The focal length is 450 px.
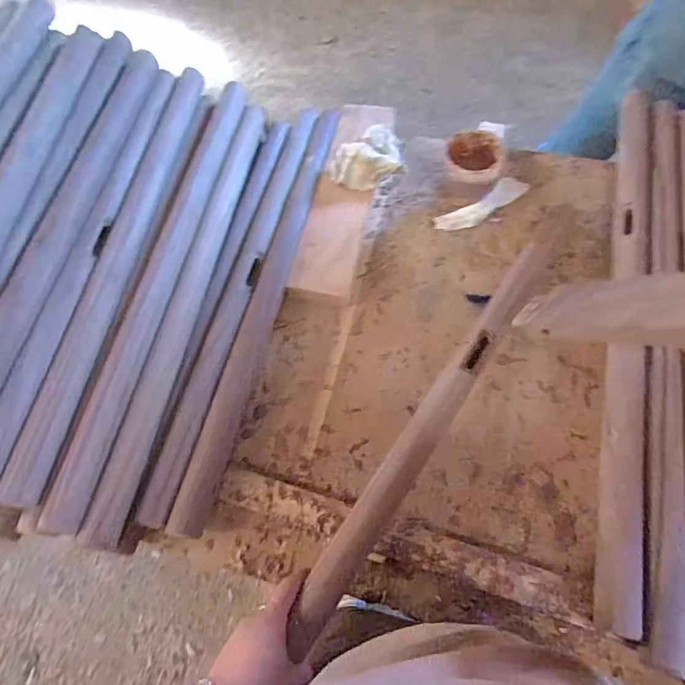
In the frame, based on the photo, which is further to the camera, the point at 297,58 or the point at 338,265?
the point at 297,58

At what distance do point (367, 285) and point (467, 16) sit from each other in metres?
2.121

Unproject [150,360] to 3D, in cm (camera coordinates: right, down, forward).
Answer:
(-24.1, 2.3, 56.2)

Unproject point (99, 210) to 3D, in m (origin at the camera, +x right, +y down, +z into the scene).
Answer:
(-0.325, -0.177, 0.601)

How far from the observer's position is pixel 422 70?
1896mm

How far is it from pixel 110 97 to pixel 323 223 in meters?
0.365

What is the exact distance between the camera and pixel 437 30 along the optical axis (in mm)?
2070

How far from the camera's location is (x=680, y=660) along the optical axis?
1.350 feet

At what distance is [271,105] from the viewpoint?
1.918 m

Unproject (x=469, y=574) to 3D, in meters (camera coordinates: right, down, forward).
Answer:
(0.138, 0.253, 0.488)

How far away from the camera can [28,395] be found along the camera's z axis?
504mm

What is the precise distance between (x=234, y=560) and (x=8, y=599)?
44.43 inches

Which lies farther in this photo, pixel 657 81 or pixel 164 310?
pixel 657 81

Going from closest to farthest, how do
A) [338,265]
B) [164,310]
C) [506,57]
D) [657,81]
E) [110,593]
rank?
[164,310] → [338,265] → [657,81] → [110,593] → [506,57]

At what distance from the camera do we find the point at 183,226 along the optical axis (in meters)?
0.639

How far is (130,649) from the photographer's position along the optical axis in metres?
1.128

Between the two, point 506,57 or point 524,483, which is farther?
point 506,57

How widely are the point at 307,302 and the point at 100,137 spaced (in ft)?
1.237

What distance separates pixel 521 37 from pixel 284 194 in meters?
1.986

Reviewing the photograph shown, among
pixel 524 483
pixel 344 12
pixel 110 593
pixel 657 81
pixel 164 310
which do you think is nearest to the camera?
pixel 524 483

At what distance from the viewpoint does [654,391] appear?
522mm

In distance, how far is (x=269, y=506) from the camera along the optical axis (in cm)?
52.7

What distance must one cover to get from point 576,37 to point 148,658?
2758 mm
